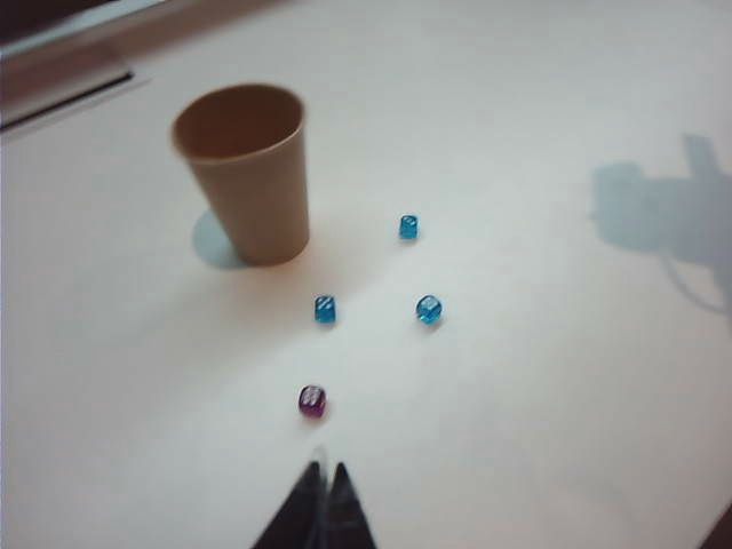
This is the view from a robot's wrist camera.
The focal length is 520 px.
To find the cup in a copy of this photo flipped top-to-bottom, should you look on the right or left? left
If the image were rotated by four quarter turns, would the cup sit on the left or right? left
